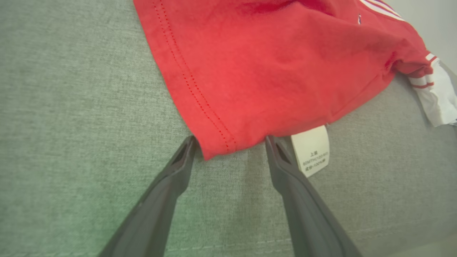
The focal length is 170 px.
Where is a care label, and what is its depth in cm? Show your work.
Pixel: (310, 141)
Edges: (307, 130), (318, 170)
Size in the image = √((318 − 307)² + (170 − 130)²) = 41 px
Real size ≈ 2.9 cm
Depth = focal length × real size / size in the image = 170 × 2.9 / 41 = 12.0 cm
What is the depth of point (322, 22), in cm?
13.1
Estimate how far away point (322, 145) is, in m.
0.127
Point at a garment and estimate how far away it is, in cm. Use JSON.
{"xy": [273, 64], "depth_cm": 12.2}
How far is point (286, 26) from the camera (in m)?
0.130
